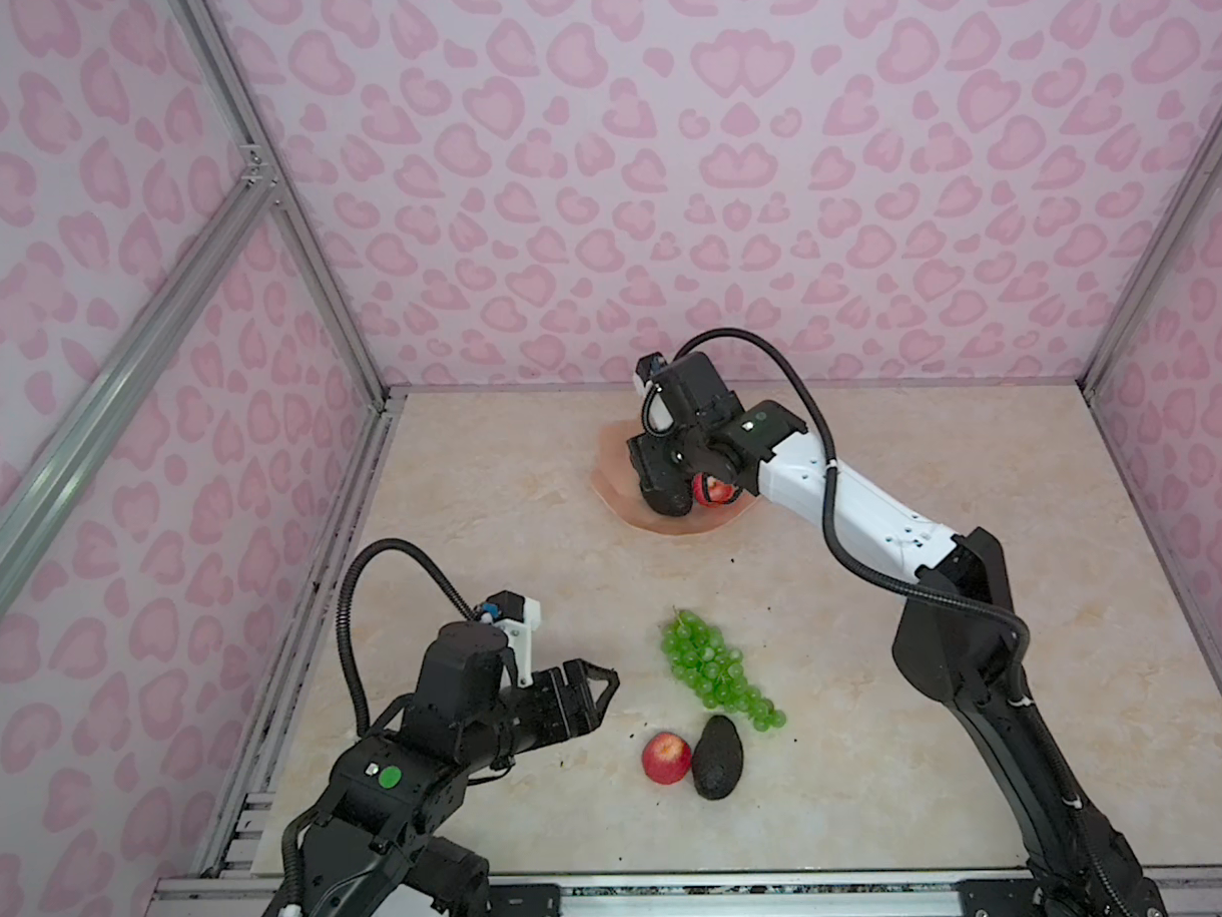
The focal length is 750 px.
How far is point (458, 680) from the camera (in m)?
0.572
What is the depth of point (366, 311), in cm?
115.5
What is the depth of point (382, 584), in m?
1.011
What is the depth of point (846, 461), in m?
1.141
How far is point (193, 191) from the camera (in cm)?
84.6
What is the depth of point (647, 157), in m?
0.977
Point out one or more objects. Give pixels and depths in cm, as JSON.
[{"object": "dark avocado", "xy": [716, 767], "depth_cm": 80.0}, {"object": "diagonal aluminium frame bar", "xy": [250, 189], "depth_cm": 90.8}, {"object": "green fake grape bunch", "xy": [693, 647], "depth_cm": 90.7}]
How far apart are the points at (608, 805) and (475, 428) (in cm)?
61.8
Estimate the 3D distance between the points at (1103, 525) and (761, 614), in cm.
50.5
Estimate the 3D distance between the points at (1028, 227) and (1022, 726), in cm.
71.5
